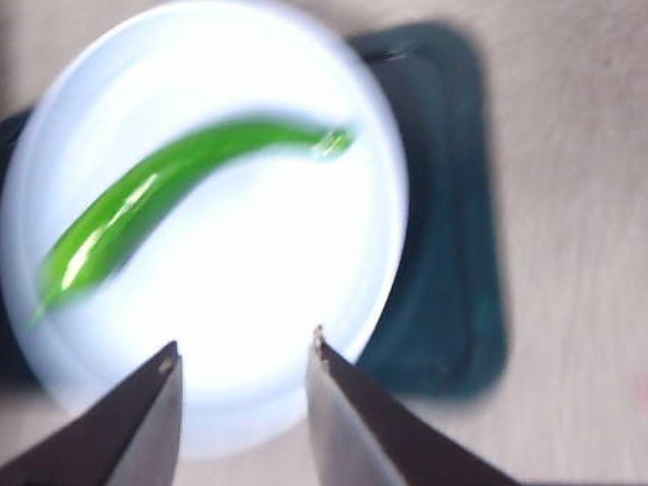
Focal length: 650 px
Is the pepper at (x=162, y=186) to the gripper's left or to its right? The pepper at (x=162, y=186)? left.
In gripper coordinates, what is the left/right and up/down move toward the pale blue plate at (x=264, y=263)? It's 0.8 centimeters right and 4.5 centimeters down.
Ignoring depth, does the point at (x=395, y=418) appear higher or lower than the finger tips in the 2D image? In the 2D image, the point at (x=395, y=418) appears lower than the finger tips.
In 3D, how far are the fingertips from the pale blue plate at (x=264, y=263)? Around 15.5 centimeters, I'd say.
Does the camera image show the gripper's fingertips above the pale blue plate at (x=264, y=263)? No.
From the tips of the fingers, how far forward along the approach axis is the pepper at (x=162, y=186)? Still 16.0 centimeters.
